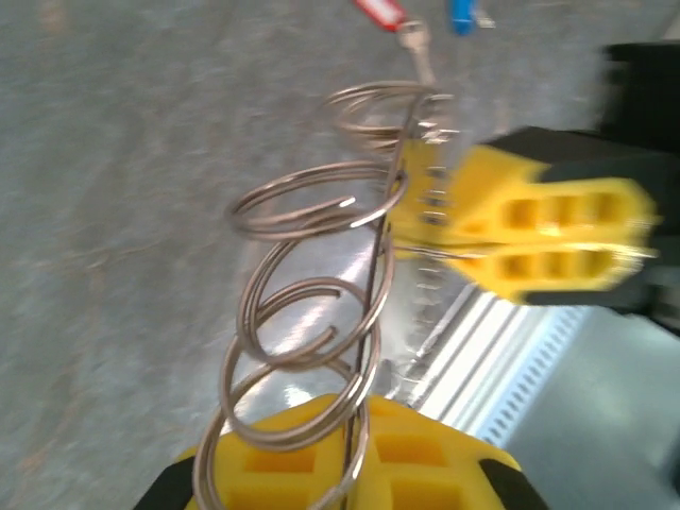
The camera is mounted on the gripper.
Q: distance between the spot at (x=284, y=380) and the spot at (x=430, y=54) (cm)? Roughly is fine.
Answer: ~30 cm.
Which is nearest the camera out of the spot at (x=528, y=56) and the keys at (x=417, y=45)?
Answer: The keys at (x=417, y=45).
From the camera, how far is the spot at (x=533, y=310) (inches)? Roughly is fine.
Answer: ~17 in.
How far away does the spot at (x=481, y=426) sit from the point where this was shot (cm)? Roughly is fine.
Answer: ~41 cm.
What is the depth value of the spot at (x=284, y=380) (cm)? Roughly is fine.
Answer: ~32 cm.
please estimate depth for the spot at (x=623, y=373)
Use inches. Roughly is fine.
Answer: ~20 in.
